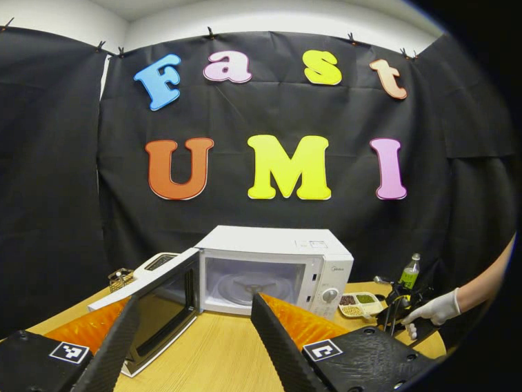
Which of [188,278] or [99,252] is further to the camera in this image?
[99,252]

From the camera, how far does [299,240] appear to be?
1.923ft

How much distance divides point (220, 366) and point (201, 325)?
0.168m

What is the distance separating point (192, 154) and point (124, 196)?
36.5 cm

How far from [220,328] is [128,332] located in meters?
0.493

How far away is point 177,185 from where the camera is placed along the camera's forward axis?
0.844 meters

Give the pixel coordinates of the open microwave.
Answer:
(274, 266)

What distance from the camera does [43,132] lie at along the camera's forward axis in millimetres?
516

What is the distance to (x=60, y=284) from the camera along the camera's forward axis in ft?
1.853

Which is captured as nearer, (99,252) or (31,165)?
(31,165)

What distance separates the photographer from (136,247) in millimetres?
841

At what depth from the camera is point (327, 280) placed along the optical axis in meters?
0.470

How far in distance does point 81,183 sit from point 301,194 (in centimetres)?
92.6

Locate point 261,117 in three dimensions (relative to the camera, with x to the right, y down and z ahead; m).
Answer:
(0.015, -0.366, 0.867)

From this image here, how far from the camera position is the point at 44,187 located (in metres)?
0.539

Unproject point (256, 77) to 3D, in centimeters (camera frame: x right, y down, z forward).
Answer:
(1.5, -59.3, 85.8)

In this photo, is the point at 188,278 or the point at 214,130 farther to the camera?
the point at 214,130

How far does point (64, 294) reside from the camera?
0.573 m
